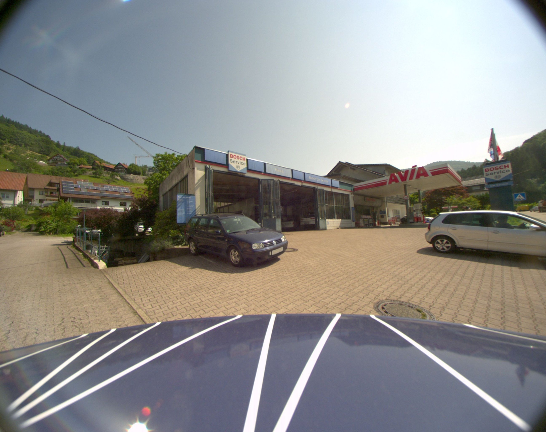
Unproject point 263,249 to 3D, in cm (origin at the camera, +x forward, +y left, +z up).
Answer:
(517, 29, -84)

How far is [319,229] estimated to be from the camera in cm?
1644

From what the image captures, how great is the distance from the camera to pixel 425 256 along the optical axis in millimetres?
6815

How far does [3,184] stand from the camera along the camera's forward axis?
44.0m

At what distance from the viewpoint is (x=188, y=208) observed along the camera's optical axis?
980 centimetres

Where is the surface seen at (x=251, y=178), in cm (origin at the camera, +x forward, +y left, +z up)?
(1251, 150, 260)

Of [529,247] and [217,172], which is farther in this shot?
[217,172]

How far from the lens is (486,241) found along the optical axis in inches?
227

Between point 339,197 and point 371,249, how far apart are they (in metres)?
15.1

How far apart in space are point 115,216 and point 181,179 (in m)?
7.39

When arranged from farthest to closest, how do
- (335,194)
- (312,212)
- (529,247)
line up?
(312,212) → (335,194) → (529,247)

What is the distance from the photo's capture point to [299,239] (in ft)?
36.3

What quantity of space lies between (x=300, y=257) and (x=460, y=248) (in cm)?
516

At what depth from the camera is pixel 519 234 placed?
5.33 m

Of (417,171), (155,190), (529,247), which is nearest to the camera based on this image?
(529,247)

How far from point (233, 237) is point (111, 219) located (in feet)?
47.6

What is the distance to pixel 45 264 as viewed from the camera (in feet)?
23.8

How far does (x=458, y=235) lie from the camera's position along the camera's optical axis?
6270 mm

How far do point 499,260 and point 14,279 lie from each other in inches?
577

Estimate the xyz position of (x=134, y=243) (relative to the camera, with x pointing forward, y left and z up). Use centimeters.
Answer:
(1618, 1179, -213)

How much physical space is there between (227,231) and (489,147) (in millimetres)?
20135

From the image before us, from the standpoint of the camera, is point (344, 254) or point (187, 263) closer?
point (187, 263)
